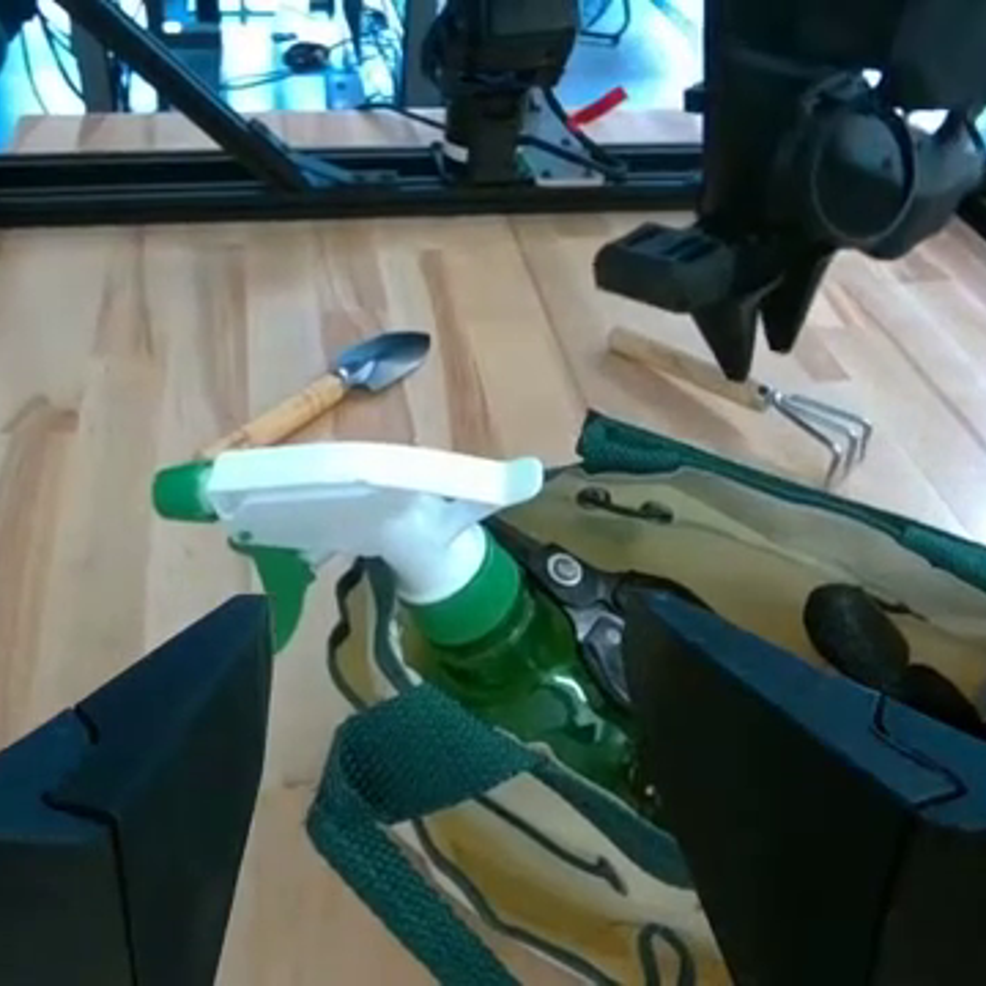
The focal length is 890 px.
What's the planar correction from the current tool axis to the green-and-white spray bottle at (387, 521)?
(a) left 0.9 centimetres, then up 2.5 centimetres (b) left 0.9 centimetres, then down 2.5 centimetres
b
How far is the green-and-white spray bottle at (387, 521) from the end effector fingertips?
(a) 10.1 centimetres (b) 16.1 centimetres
a
